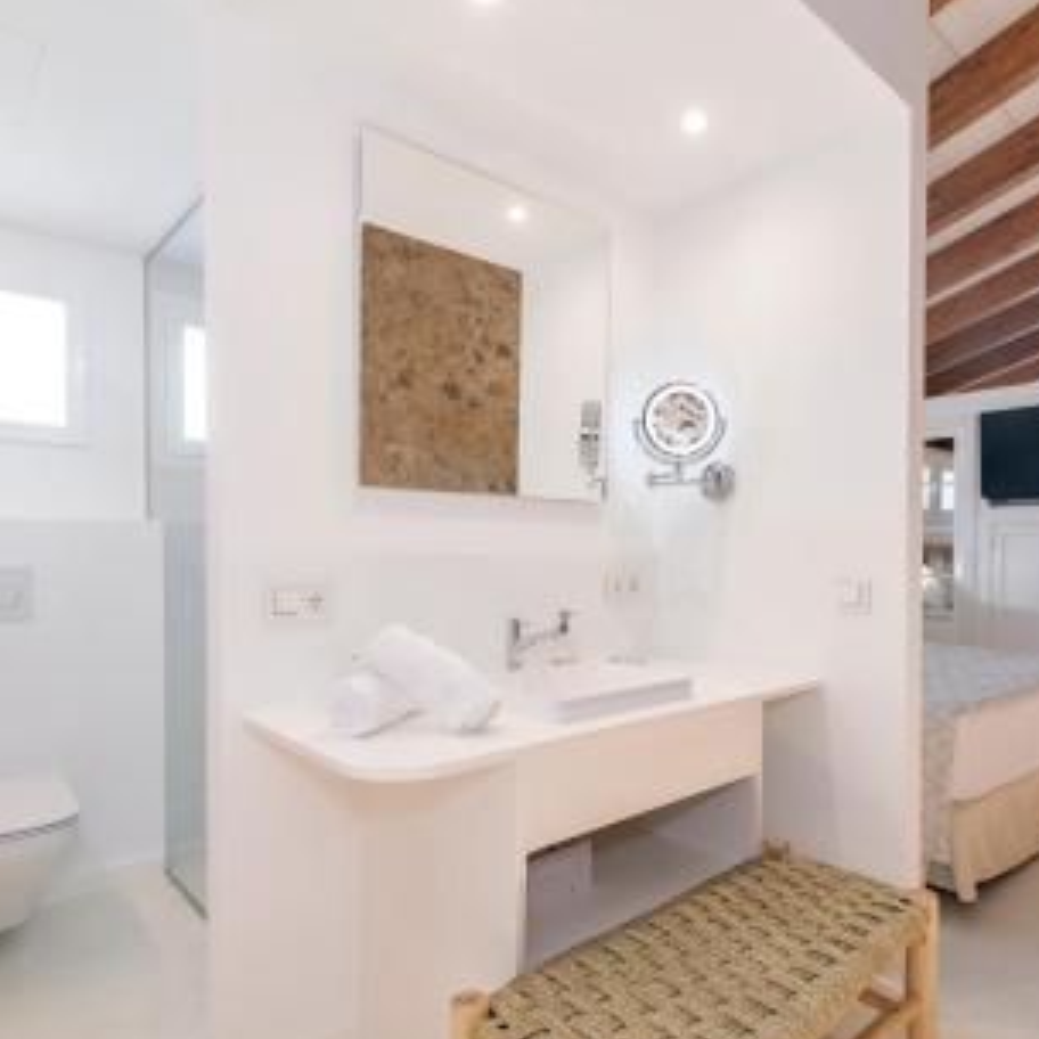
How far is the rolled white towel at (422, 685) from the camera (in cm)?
141.1
